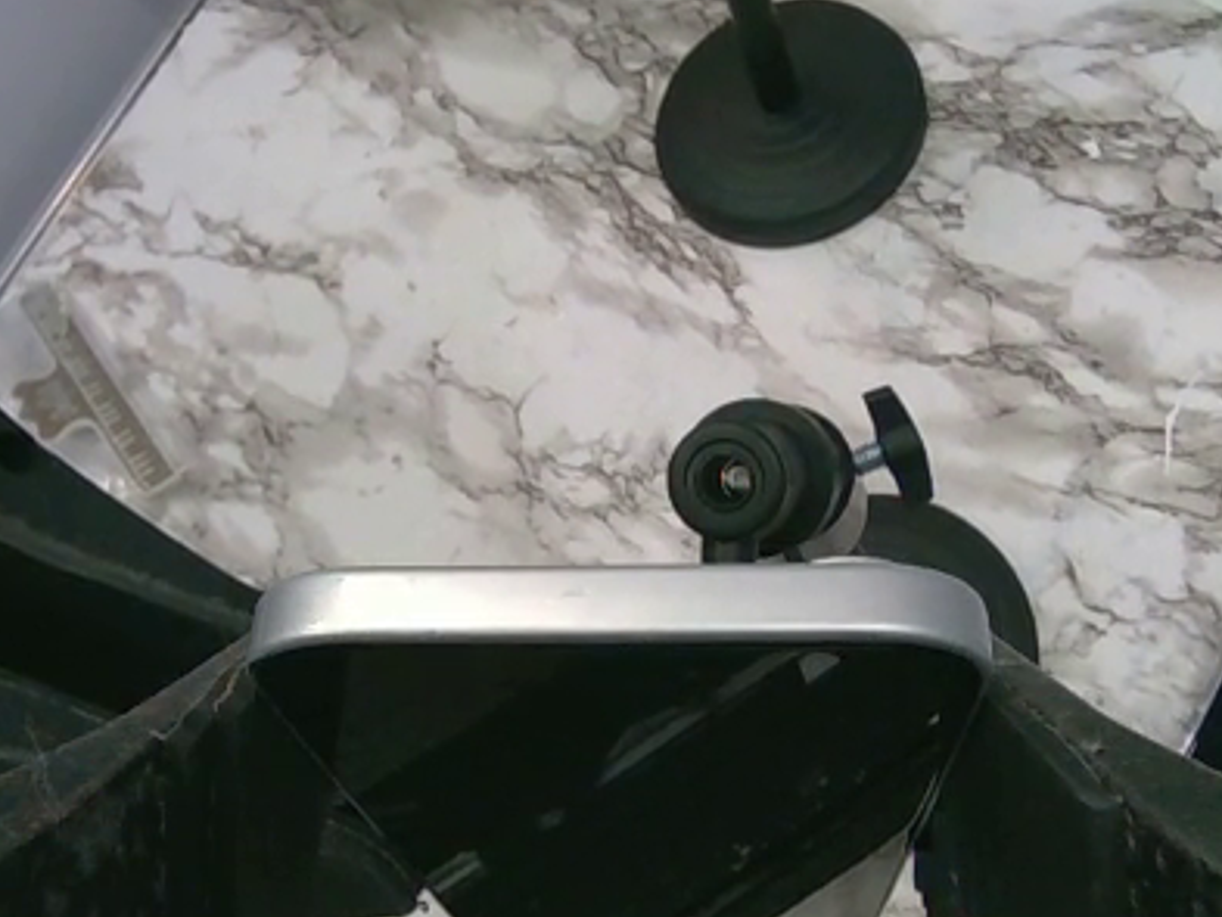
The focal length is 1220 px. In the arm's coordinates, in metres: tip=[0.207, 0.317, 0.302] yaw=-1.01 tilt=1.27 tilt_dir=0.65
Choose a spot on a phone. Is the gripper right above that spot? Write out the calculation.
Phone: pixel (623, 763)
Going straight down, the gripper lands at: (630, 659)
Offset right in the picture ≈ 0.002 m
Offset up in the picture ≈ -0.014 m
Picture right, in the arm's axes = (cos(yaw), sin(yaw)) = (cos(-1.01), sin(-1.01)) = (0.532, -0.847)
Picture up, in the arm's axes = (-sin(yaw), cos(yaw)) = (0.847, 0.532)
Move = offset right × picture right + offset up × picture up = 0.002 × (0.532, -0.847) + (-0.014) × (0.847, 0.532) = (-0.011, -0.009) m
Goal = tip + move = (0.207, 0.317) + (-0.011, -0.009) = (0.196, 0.308) m
Distance to move = √((-0.011)² + (-0.009)²) = 0.014 m
Lined up (within 0.02 m)? 0.014 < 0.02, so yes
